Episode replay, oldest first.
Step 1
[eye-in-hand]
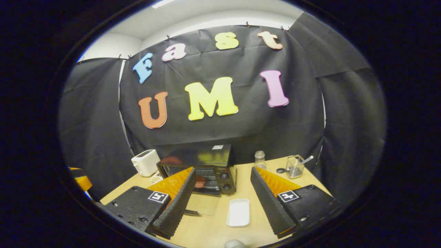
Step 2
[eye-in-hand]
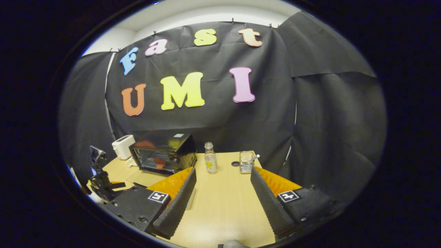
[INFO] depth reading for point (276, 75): 70 centimetres.
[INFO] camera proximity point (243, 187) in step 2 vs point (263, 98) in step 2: Point (243, 187) in step 2.
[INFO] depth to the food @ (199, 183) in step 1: 45 centimetres.
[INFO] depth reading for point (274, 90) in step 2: 74 centimetres.
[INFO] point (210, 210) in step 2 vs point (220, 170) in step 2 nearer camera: Point (210, 210) in step 2.
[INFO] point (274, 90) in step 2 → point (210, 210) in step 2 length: 91 centimetres.
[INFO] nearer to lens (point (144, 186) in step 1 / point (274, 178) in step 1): Point (274, 178) in step 1.
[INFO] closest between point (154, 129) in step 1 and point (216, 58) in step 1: Point (216, 58) in step 1.
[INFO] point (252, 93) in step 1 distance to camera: 69 centimetres.
